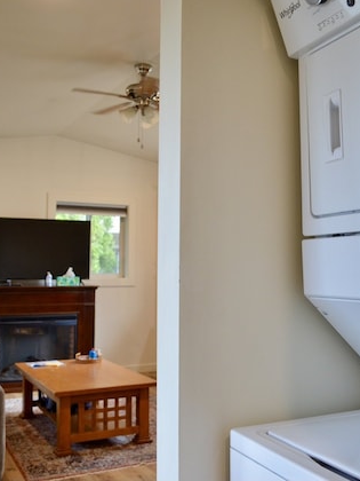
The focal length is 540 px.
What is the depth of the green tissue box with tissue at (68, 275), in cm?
577.7
